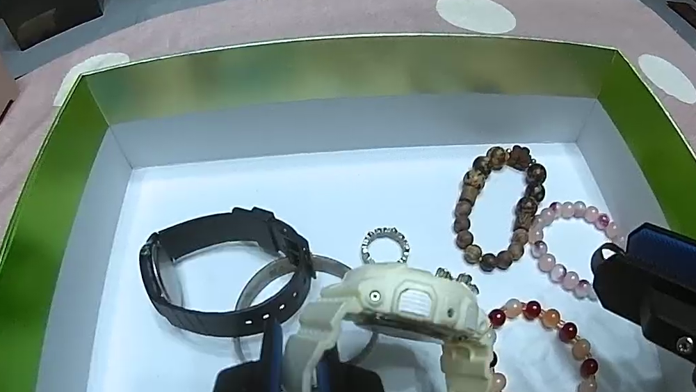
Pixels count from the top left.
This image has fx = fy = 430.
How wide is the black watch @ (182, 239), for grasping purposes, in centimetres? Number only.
6.7
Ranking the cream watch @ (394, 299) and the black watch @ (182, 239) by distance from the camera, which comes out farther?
black watch
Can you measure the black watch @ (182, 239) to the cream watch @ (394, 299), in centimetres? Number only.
11.4
